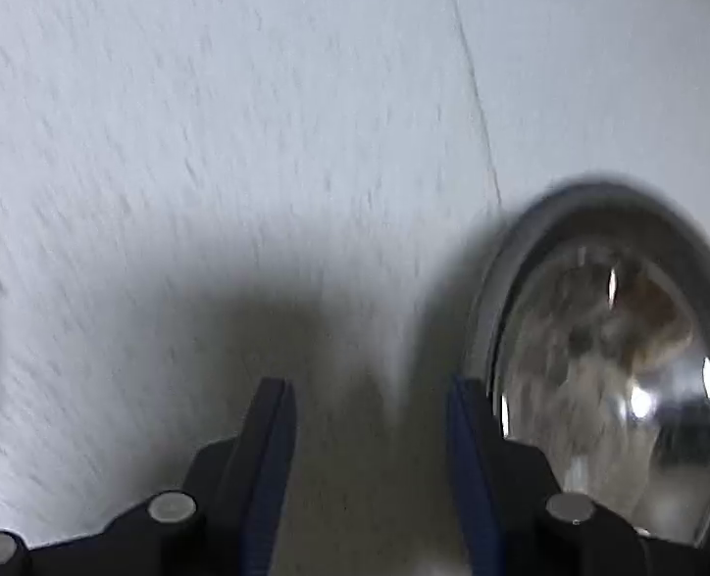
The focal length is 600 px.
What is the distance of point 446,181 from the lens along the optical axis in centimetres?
23.6

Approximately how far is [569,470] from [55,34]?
0.246 metres

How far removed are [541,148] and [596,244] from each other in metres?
0.071

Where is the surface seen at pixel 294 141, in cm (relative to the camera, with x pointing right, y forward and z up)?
(-2.2, 20.9, 5.2)

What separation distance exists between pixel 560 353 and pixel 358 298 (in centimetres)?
8.3

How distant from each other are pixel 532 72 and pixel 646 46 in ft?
0.487

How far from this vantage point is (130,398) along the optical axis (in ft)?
0.529

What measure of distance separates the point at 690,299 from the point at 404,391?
134mm

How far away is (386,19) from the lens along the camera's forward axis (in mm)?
250

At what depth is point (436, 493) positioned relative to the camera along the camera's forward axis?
0.196m

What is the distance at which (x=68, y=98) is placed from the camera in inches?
6.89

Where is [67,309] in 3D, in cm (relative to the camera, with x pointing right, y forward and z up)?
(-8.2, 15.9, -0.7)

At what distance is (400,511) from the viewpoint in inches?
7.41

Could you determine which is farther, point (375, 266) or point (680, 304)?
point (680, 304)

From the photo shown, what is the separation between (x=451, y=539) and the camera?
0.635 feet

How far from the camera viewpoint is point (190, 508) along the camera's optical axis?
3.19 inches

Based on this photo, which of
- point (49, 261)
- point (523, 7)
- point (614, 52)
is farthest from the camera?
point (614, 52)

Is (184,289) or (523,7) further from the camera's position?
(523,7)

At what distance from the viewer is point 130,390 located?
0.162 metres

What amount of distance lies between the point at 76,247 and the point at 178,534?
0.115 metres

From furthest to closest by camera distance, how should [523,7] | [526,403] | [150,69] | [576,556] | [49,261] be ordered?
1. [523,7]
2. [526,403]
3. [150,69]
4. [49,261]
5. [576,556]

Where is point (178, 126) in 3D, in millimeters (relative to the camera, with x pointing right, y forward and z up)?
(-59, 191, 53)

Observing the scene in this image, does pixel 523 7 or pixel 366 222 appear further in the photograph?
pixel 523 7
